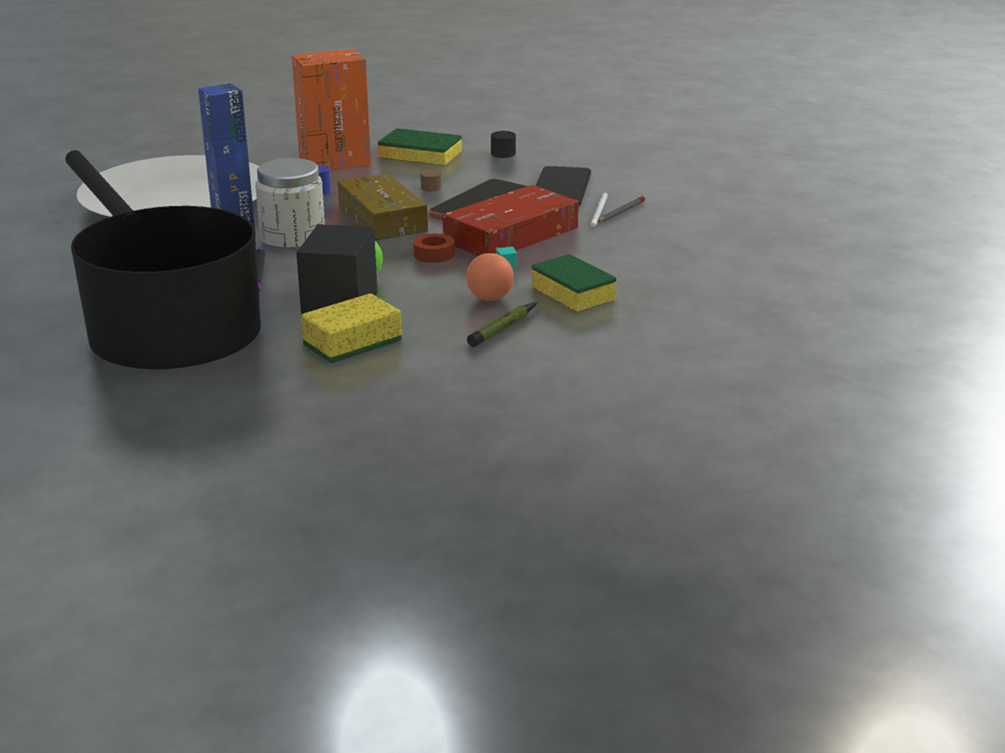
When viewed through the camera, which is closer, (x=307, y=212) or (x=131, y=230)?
(x=131, y=230)

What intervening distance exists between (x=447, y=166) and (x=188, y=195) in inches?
15.21

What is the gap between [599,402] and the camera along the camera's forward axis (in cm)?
146.1

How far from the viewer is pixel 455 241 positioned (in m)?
1.836

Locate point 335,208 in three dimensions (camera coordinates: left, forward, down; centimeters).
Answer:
(23.3, 196.6, -23.4)

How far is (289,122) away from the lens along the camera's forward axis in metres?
2.320

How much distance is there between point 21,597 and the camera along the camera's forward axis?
116.8 cm

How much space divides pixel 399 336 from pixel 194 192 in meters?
0.576

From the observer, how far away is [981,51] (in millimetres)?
2696

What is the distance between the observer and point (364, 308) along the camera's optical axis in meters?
1.581

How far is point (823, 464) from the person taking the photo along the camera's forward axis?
1.349 metres

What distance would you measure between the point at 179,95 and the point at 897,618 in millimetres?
1732

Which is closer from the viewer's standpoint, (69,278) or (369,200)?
(69,278)

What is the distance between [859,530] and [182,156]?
1256mm

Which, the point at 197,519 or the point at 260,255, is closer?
the point at 197,519

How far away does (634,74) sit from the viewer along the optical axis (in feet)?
8.411

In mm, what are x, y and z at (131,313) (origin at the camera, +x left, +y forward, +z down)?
(395, 1503, -67)
